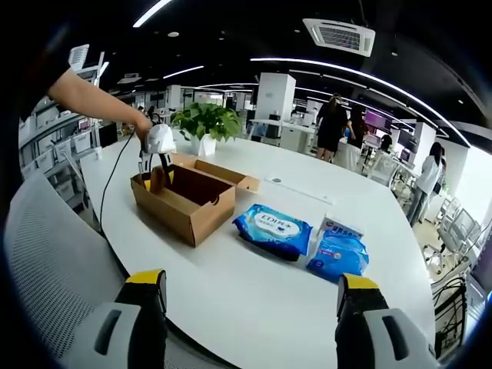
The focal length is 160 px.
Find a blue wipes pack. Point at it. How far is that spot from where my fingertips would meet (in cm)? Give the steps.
Where the fingertips would meet: at (266, 264), depth ≈ 12.8 cm
Blue wipes pack: at (274, 231), depth ≈ 34.5 cm
Ahead = object depth − fingertip depth = 34.5 − 12.8 = 21.7 cm
Right of the fingertips ≈ 3.5 cm
Down from the fingertips ≈ 1.5 cm
Straight-line distance = √(ahead² + right² + down²) = √(21.7² + 3.5² + 1.5²) = 22.0 cm
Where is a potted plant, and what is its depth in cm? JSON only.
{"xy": [209, 123], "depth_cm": 73.7}
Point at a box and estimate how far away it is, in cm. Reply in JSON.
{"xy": [194, 204], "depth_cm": 46.5}
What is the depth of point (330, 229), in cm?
37.6
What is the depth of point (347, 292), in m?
0.070
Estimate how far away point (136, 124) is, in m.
0.324
